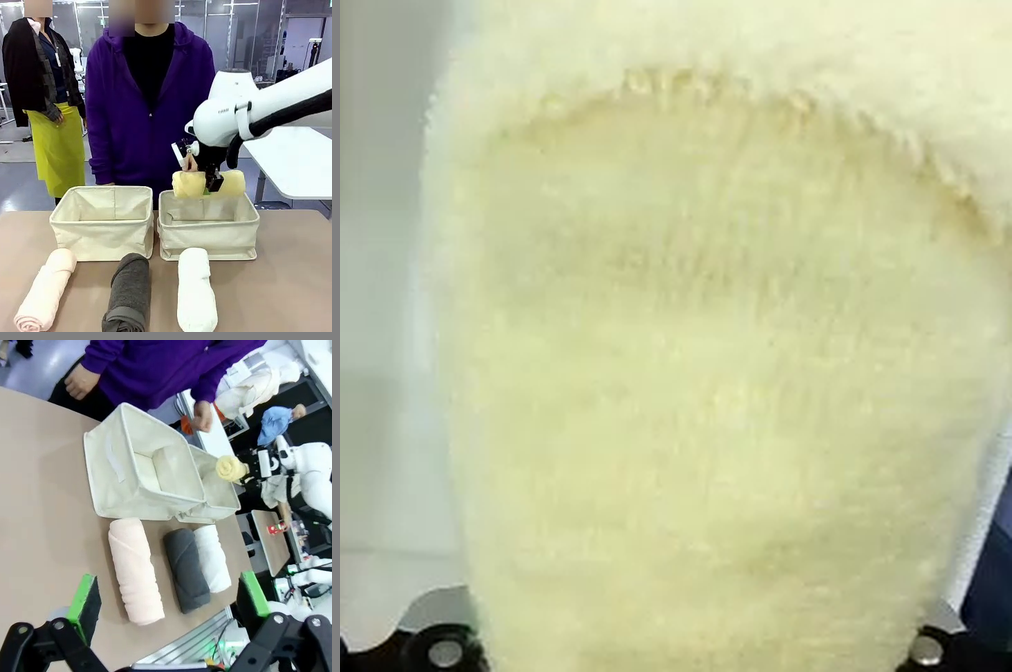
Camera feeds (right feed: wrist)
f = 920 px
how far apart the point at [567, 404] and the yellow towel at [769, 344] Approx. 20 mm.
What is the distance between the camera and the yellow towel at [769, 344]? Approx. 80 mm.
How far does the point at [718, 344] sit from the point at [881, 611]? Approx. 35 mm.
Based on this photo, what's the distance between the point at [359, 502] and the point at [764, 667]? Approx. 264 mm.
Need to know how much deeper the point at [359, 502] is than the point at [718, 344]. Approx. 240 mm.
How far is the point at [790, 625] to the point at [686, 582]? Approx. 12 mm.
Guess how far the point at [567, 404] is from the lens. Approx. 87 mm.
